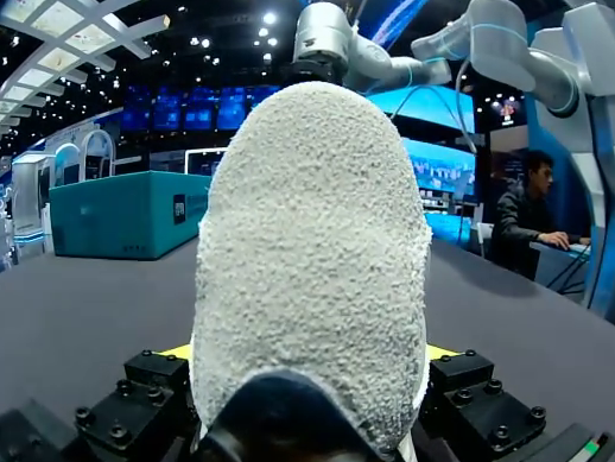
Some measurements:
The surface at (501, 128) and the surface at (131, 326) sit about 5.48 m from each other.
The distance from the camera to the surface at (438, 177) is 2.58 m.
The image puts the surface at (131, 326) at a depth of 0.17 m.
